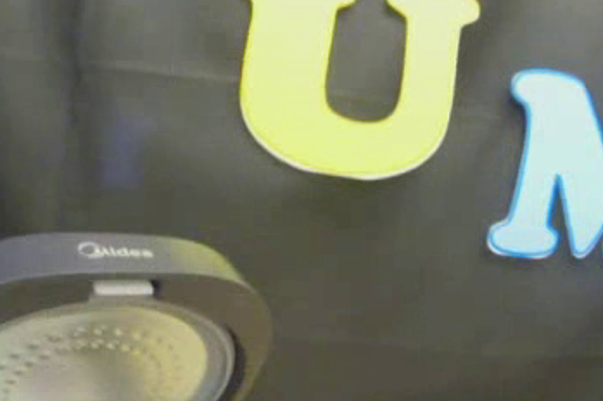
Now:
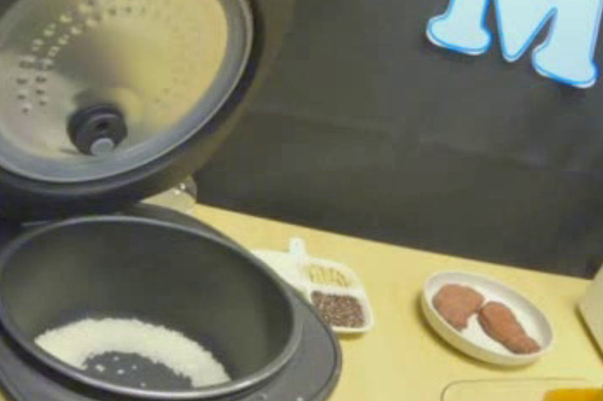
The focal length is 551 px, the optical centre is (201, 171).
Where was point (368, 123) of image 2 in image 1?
[424, 339]
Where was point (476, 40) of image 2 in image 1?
[541, 242]
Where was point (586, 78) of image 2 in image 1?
out of view
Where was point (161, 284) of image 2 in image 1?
out of view
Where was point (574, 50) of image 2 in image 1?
out of view
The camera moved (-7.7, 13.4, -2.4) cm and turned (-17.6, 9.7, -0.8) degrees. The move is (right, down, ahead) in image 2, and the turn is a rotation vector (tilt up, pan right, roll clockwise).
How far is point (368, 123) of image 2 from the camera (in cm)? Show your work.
Match in image 1: (424, 339)
Lens distortion: too large to triangulate
Depth by eye ≈ 87.5 cm
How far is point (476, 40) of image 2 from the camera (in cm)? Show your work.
Match in image 1: (541, 242)
Lens distortion: too large to triangulate
Depth by eye ≈ 81.7 cm
